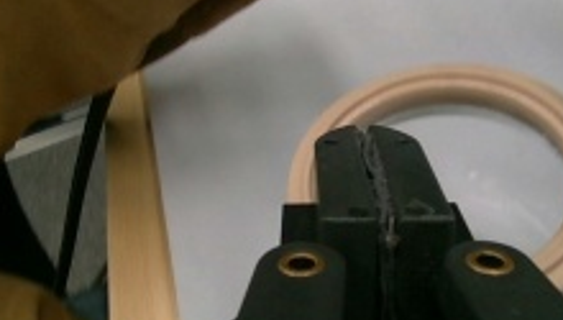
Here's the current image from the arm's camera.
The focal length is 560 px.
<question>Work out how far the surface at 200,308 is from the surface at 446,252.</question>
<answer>17.8 centimetres</answer>
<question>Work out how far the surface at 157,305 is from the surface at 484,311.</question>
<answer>20.4 centimetres</answer>
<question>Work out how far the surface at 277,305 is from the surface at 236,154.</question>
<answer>22.5 centimetres</answer>
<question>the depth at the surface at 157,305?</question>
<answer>24.5 centimetres</answer>
